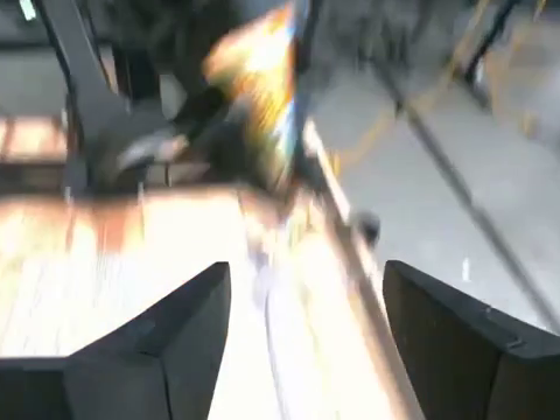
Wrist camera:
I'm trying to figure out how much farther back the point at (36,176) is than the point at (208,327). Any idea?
19.1 inches
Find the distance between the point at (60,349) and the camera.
17.2 inches
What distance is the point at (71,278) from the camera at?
19.5 inches
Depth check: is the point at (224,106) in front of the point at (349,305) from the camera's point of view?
Yes
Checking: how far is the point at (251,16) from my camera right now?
8.7 inches
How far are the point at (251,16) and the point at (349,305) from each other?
17.0 inches
